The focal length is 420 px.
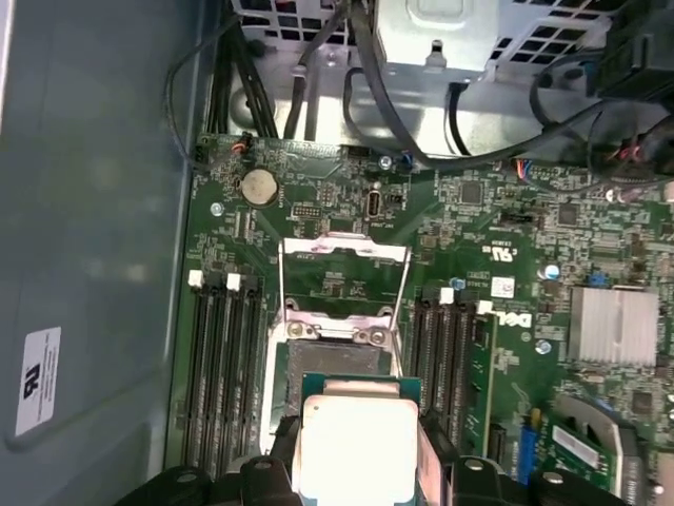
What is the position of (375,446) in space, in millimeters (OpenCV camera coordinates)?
(14, 68, 151)

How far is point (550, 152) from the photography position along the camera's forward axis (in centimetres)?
25.8

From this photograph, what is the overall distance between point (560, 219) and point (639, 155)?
0.191 ft

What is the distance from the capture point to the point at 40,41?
109 millimetres

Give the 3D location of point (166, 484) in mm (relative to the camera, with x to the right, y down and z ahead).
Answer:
(-40, 54, 99)

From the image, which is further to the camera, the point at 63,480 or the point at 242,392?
the point at 242,392

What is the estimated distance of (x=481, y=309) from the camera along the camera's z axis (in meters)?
0.22

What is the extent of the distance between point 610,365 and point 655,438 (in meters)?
0.05

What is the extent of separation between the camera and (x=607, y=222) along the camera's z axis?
246 millimetres

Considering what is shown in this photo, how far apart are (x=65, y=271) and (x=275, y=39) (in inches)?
7.41

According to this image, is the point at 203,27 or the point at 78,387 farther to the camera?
the point at 203,27

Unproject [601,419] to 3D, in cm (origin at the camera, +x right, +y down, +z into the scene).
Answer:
(11.8, 7.1, 18.4)

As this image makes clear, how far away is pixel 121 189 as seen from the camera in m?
0.17

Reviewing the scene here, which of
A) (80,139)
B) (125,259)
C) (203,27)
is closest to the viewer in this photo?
(80,139)

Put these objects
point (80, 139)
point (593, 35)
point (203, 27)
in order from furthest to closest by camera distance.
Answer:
1. point (203, 27)
2. point (593, 35)
3. point (80, 139)

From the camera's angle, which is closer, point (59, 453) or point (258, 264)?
point (59, 453)

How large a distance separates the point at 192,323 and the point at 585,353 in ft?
0.73

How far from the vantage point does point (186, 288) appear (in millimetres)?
239

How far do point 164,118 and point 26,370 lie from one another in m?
0.13

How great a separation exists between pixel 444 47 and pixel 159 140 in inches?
5.36

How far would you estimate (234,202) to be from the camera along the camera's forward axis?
243 mm

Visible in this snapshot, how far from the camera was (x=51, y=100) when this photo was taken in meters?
0.12

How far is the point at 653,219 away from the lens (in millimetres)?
247
